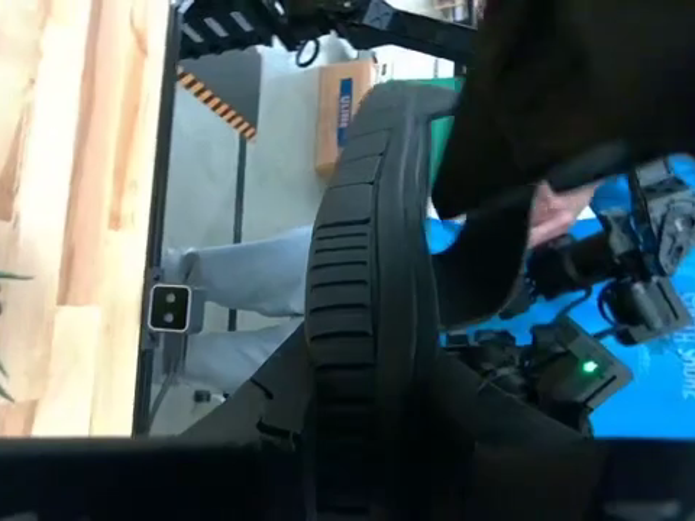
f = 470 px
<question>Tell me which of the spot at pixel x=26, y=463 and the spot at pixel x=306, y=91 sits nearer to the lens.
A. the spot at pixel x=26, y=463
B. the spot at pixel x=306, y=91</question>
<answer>A. the spot at pixel x=26, y=463</answer>
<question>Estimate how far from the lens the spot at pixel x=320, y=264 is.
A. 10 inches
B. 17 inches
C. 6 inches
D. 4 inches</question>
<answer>D. 4 inches</answer>
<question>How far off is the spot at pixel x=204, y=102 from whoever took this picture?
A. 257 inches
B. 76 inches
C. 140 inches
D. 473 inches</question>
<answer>B. 76 inches</answer>
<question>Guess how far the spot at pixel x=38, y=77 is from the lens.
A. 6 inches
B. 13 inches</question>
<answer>B. 13 inches</answer>
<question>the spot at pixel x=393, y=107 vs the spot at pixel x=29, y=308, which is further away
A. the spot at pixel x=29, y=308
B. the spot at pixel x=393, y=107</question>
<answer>A. the spot at pixel x=29, y=308</answer>
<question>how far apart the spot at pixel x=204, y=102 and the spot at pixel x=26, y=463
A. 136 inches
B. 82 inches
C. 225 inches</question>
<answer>B. 82 inches</answer>
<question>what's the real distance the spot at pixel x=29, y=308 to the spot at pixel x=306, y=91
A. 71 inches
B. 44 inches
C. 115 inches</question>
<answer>C. 115 inches</answer>
